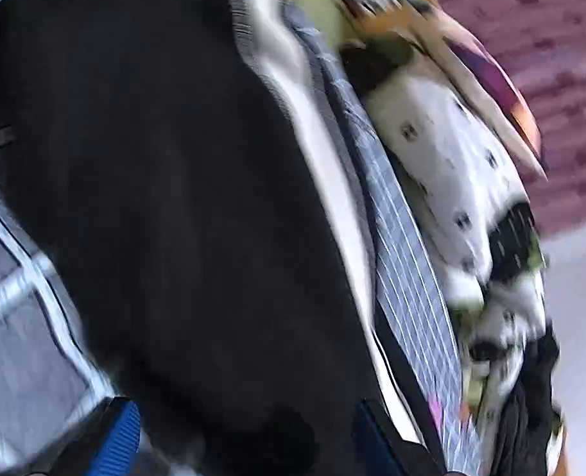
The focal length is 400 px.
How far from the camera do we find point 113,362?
0.097 metres

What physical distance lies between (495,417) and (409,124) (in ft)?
2.403

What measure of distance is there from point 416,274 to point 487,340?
0.962 ft

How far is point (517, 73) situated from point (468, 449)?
210.9 cm

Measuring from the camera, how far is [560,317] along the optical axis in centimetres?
196.4

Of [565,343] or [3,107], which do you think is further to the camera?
[565,343]

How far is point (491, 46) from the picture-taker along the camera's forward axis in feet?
6.189

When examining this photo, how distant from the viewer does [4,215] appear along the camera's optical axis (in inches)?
3.03

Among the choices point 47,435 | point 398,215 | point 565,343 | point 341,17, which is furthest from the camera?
point 565,343

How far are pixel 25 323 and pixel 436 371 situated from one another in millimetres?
581

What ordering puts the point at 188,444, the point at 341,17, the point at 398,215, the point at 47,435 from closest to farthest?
the point at 47,435, the point at 188,444, the point at 398,215, the point at 341,17

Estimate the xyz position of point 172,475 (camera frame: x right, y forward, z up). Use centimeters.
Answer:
(-3.5, 9.8, -7.0)

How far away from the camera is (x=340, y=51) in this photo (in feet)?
2.368

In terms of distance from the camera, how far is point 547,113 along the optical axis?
1.981 metres

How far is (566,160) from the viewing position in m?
2.093

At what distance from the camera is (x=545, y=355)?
3.598 feet

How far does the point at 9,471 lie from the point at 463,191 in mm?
646

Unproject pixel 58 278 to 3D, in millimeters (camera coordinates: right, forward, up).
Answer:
(-60, 89, -9)

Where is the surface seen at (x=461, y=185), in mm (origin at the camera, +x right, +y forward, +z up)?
(269, 592, 92)

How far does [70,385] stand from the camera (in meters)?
0.081

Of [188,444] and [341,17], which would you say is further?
[341,17]

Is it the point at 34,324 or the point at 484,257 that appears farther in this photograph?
the point at 484,257

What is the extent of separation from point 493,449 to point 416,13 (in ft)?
3.392
